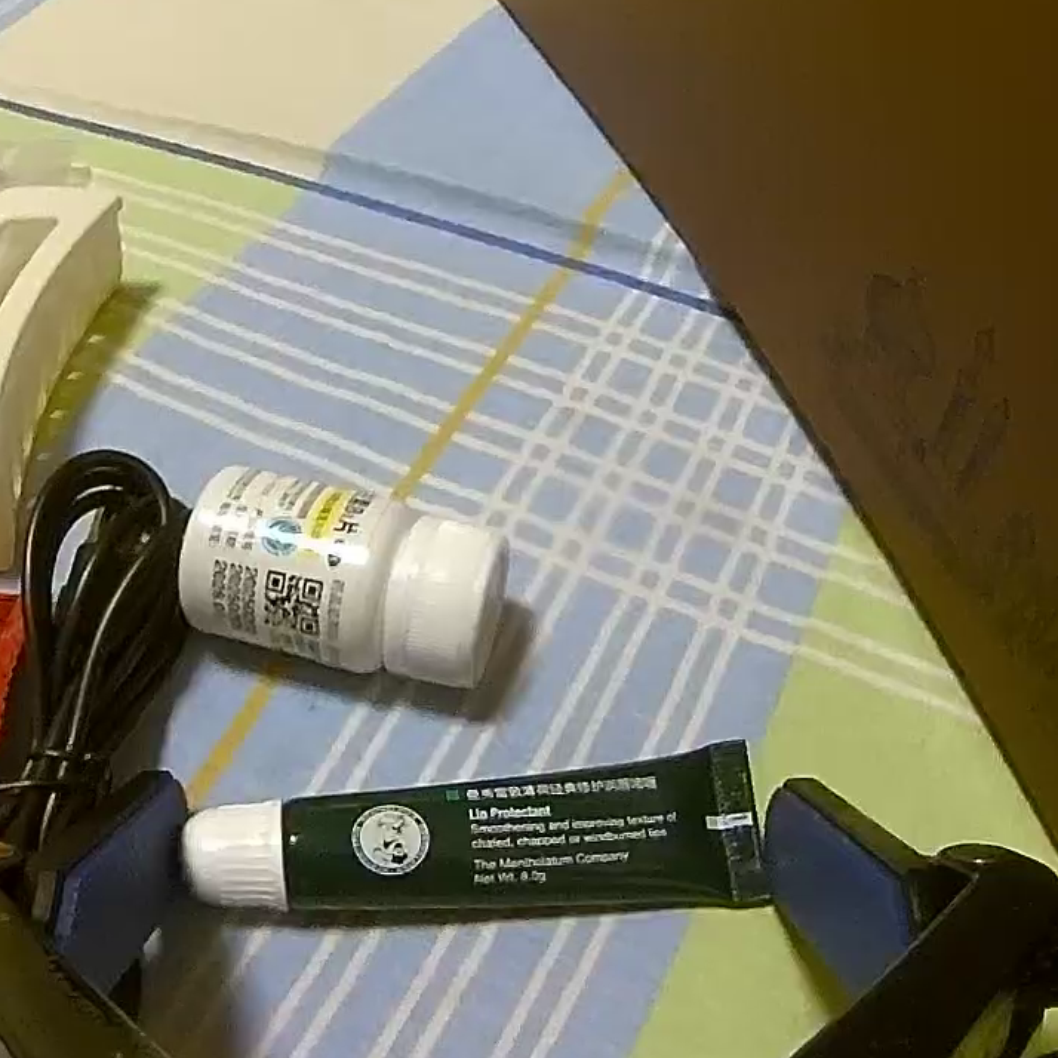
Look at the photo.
Drawing a vertical divider line midway between the white pill bottle seen at (353, 580) and the tube seen at (658, 834), which side of it is the white pill bottle seen at (353, 580) on, left or right?
1: left 2: right
-> 1
If a finger tracing straight across the picture must touch the tube seen at (658, 834) before the white pill bottle seen at (353, 580), does it start from the left or right?
1: left 2: right
-> 2
If a scanner read this picture from top to bottom, which of the white pill bottle seen at (353, 580) or the tube seen at (658, 834) would get scanned last?
1: the tube 2: the white pill bottle
-> 1
